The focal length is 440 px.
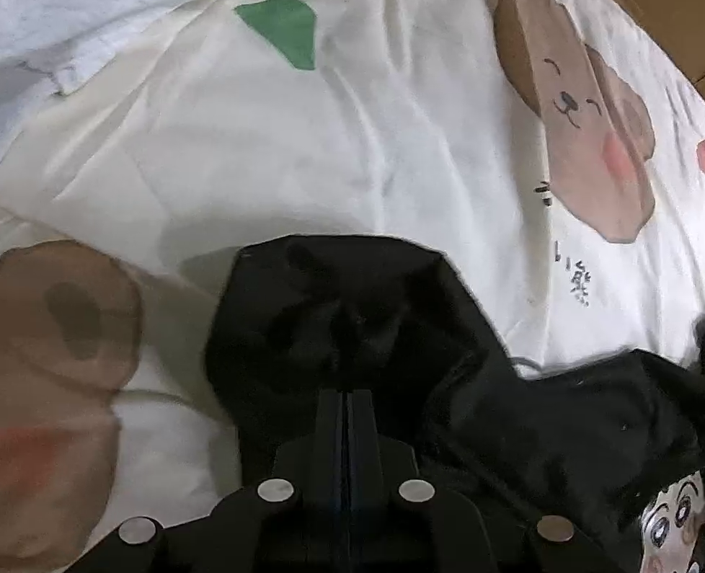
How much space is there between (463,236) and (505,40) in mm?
149

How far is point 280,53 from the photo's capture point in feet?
0.641

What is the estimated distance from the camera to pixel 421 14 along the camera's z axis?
0.227 meters

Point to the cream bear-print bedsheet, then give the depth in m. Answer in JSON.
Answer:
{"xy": [267, 152], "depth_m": 0.187}

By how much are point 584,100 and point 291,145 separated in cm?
21.5

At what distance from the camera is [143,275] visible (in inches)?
6.44

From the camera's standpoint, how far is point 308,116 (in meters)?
0.196

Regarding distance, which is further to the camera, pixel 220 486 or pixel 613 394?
pixel 613 394

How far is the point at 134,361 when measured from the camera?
15.8 centimetres

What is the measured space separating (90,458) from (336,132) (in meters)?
0.180

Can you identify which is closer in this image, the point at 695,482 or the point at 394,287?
the point at 394,287

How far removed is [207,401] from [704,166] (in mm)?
463

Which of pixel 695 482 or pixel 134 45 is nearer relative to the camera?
pixel 134 45

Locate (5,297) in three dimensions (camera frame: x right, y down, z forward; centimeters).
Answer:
(-14.4, 0.4, 14.2)

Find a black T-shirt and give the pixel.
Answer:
[340,311]

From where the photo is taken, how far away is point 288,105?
194 millimetres

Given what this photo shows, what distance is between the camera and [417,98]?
0.216 m

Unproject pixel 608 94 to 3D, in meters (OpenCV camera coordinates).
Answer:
(0.196, -0.147, 0.273)

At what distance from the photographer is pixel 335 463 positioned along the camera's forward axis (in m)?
0.085
